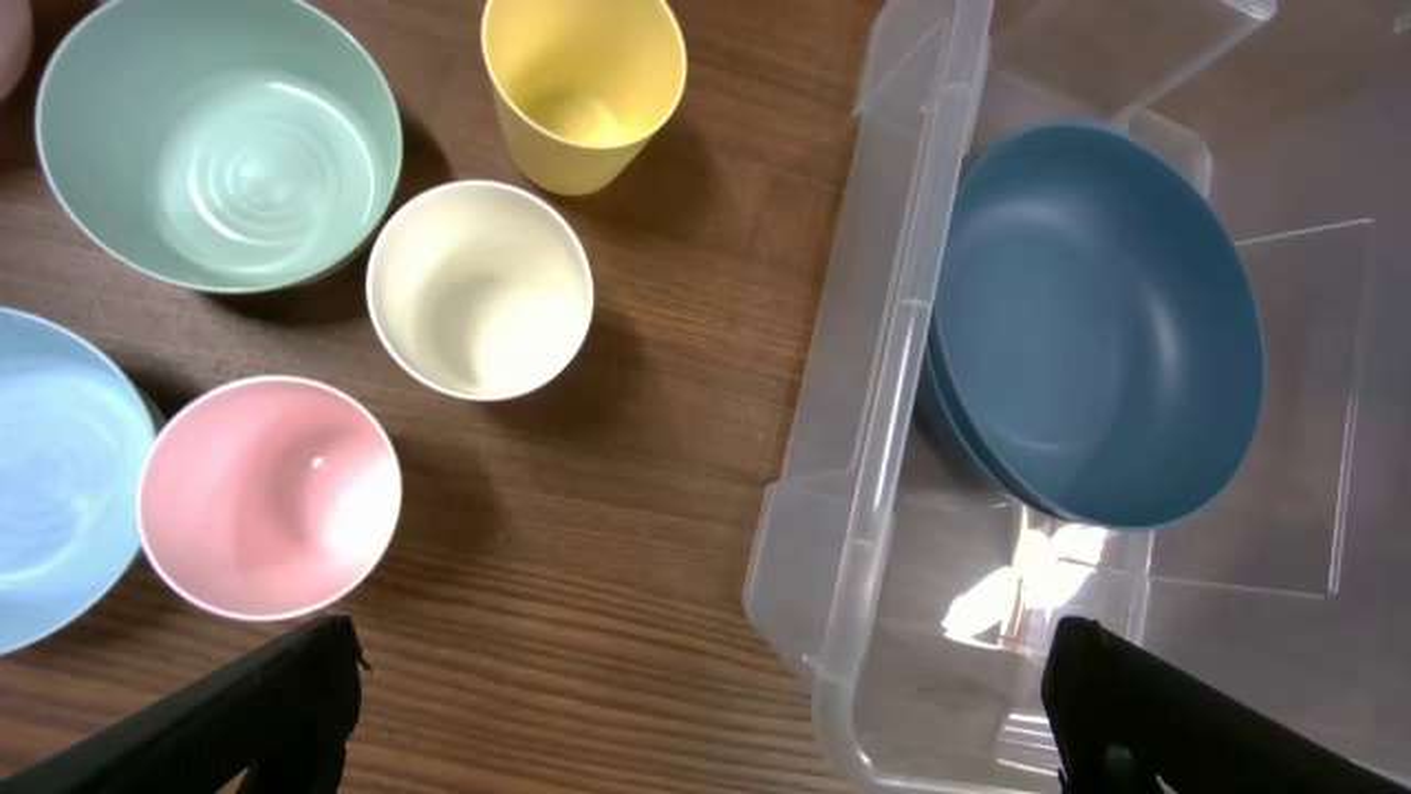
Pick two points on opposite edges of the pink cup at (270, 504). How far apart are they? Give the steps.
Physical size ≈ 7.8 cm
Edges: (270, 378), (270, 618)
Size in the image = 618 - 378 = 240 px
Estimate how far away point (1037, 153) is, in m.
0.37
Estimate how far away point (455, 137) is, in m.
0.33
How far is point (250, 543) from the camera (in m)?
0.27
